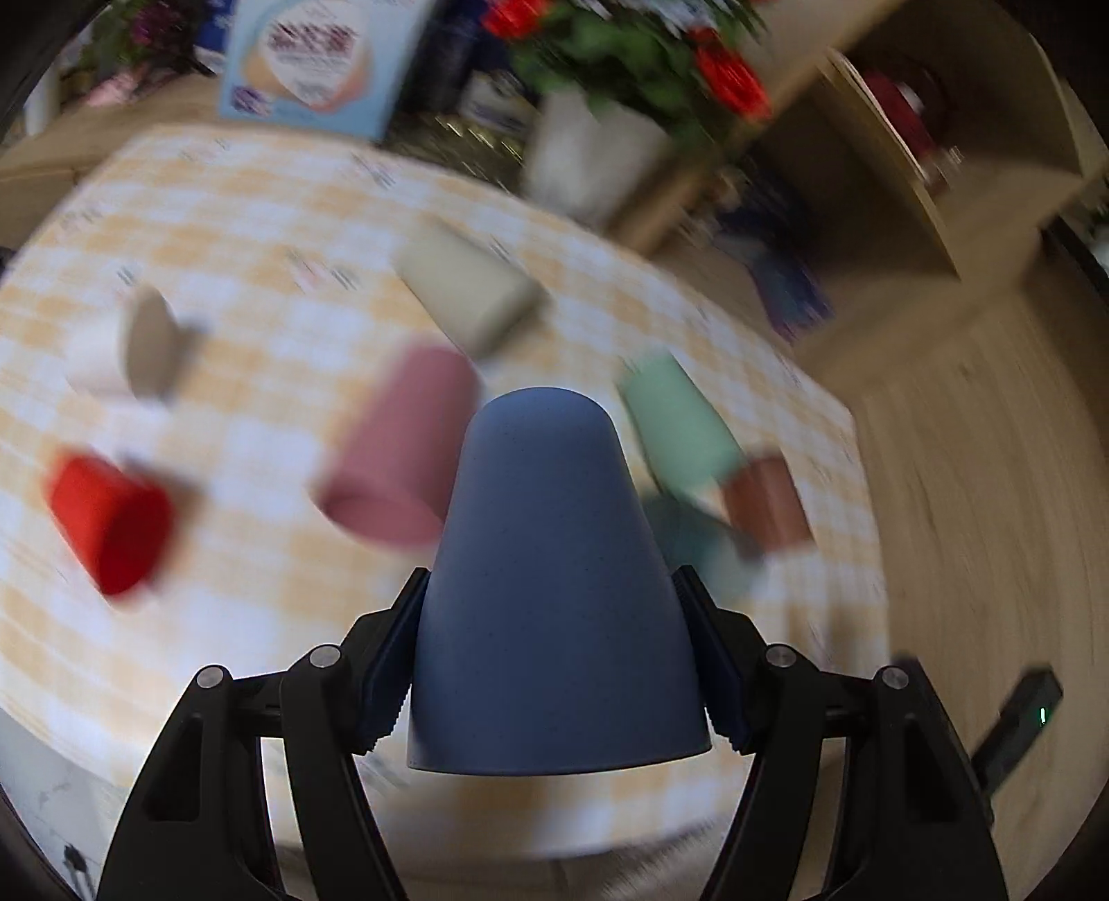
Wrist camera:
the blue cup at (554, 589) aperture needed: 0.055 metres.
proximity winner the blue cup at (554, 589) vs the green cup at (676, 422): The blue cup.
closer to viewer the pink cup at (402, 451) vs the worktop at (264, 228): The pink cup.
